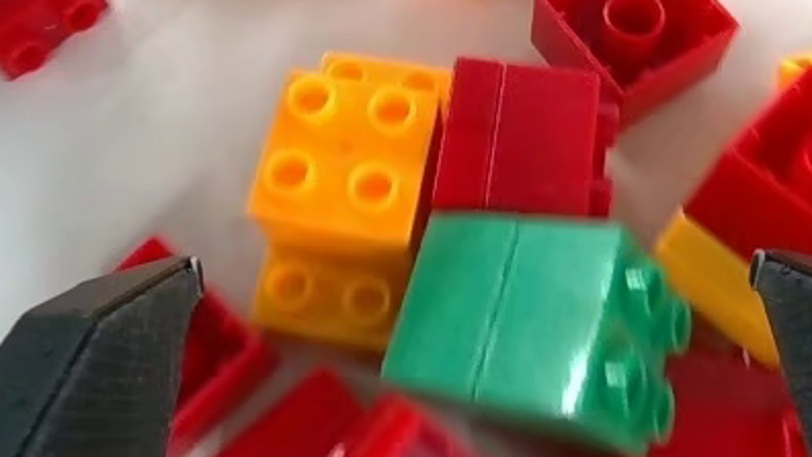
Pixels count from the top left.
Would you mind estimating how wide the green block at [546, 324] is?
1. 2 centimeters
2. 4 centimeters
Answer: 2
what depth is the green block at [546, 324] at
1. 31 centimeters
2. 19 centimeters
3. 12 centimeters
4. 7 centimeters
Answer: 3
